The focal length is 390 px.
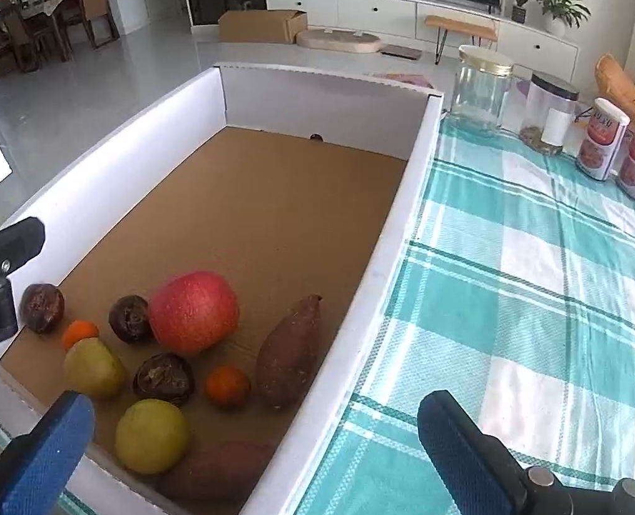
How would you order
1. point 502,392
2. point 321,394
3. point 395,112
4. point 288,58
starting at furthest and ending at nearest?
point 288,58
point 395,112
point 502,392
point 321,394

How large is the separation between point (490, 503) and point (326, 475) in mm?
192

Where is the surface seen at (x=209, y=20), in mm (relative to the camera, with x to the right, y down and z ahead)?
(-866, -2153, 2889)

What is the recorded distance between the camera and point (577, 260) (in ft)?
1.232

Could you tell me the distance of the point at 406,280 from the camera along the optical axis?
35.2cm

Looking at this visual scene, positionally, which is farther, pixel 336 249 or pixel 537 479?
pixel 336 249

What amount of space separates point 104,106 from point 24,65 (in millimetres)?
2447

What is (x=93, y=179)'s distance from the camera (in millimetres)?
339

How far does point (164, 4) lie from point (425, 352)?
4.915 meters

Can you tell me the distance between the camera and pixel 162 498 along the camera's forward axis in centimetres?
20.9

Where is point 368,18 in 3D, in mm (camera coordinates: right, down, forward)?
(443, -1765, 2453)

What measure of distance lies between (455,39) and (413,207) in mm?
2667

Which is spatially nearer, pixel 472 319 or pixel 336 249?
pixel 472 319

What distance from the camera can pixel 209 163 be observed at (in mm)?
470

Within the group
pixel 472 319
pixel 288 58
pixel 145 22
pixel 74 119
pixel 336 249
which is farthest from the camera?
pixel 145 22

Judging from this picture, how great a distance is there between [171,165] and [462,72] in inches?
17.66

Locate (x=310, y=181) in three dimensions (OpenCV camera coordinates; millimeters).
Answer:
(-7, -88, 443)

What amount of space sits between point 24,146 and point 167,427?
246.8 cm

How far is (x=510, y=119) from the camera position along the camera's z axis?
56.0 cm

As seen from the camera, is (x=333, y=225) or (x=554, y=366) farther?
(x=333, y=225)

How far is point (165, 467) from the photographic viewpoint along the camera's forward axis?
0.210m

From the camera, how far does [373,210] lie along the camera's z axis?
40.9 cm

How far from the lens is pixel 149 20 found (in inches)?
141.78
